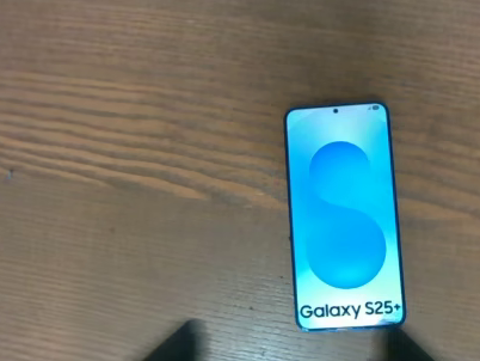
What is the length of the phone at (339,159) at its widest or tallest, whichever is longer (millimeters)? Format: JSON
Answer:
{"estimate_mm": 157}
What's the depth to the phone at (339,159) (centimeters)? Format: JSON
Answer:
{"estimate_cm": 27.7}
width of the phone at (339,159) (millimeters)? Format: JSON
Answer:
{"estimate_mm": 74}
